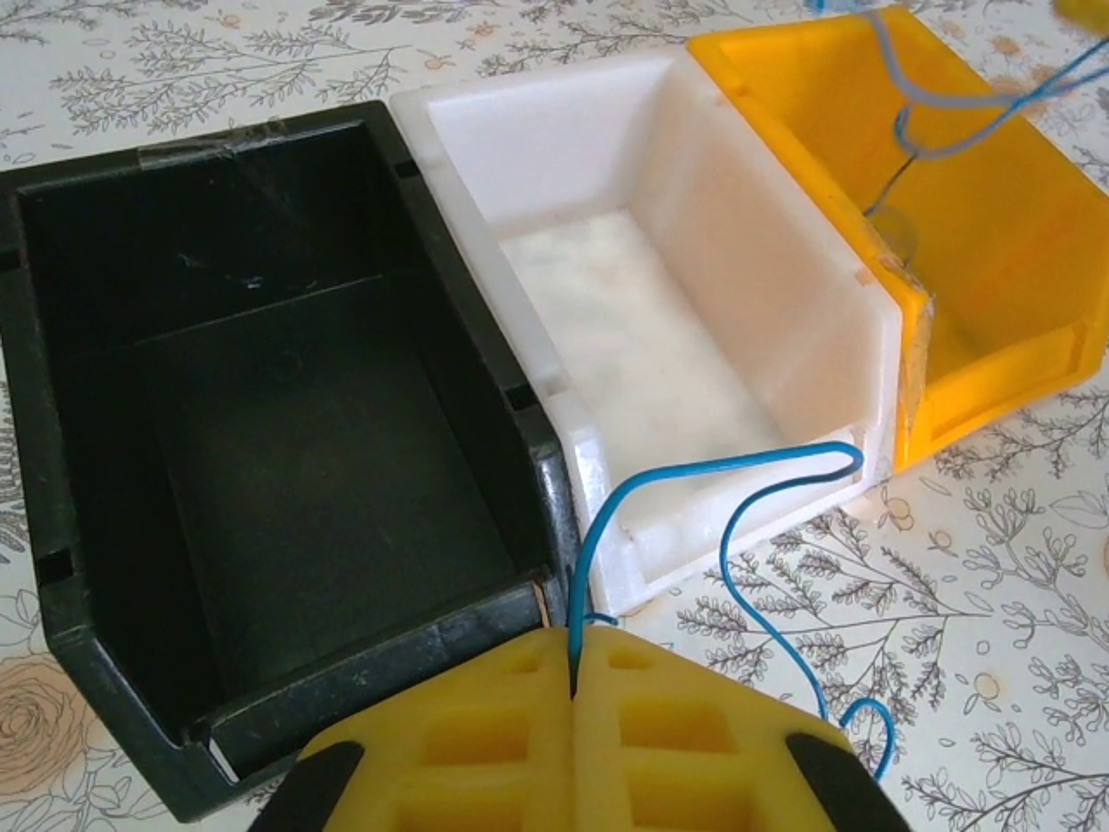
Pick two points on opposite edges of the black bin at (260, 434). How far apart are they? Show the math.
Actual size: about 12.0 cm
Edge pixels: (30, 531), (481, 298)
Apparent size = sqrt((481 - 30)^2 + (531 - 298)^2) = 508 px
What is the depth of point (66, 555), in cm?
14.7
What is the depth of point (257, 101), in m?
0.326
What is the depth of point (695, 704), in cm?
7.1
